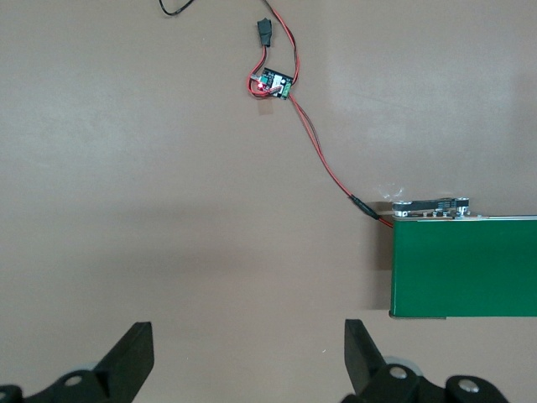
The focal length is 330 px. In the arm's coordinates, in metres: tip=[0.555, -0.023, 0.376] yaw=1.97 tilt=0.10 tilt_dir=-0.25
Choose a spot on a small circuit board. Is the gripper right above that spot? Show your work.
Small circuit board: at (271, 79)
Going straight down, the gripper lands at: (278, 204)
Gap right in the image ≈ -0.007 m
Gap up in the image ≈ 0.198 m
Image right, in the arm's axes = (cos(yaw), sin(yaw)) = (cos(1.97), sin(1.97)) = (-0.389, 0.921)
Image up, in the arm's axes = (-sin(yaw), cos(yaw)) = (-0.921, -0.389)
Move = gap right * image right + gap up * image up = -0.007 * (-0.389, 0.921) + 0.198 * (-0.921, -0.389) = (-0.180, -0.083) m
Target = tip + move = (0.555, -0.023) + (-0.180, -0.083) = (0.375, -0.106) m
Distance to move = sqrt((-0.180)^2 + (-0.083)^2) = 0.198 m
Lined up (within 0.02 m)? 0.198 >= 0.02, so no
